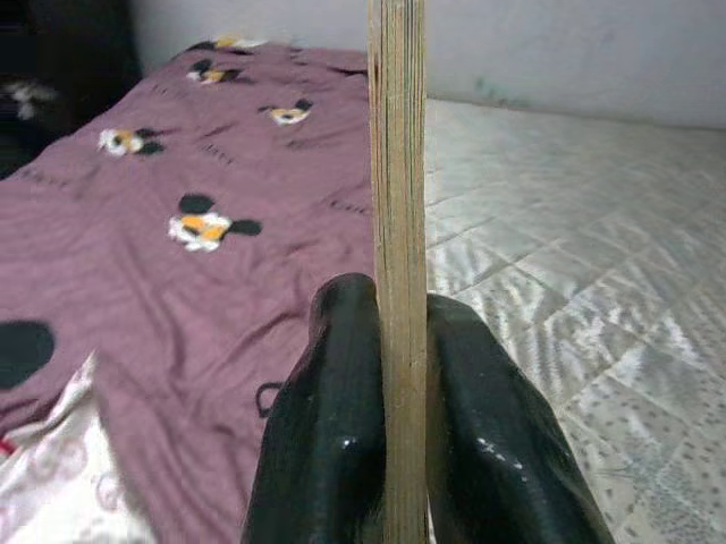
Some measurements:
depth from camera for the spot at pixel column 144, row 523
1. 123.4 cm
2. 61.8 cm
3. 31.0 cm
3.
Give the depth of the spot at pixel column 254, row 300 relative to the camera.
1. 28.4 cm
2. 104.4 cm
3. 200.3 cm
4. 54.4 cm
4.
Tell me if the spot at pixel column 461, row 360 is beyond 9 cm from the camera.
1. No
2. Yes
1.
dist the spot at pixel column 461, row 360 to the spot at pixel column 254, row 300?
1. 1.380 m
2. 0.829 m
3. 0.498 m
3.
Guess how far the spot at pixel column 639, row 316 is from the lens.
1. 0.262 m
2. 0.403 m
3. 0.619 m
3.
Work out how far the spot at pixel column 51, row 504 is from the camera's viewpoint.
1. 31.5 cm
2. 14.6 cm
1.
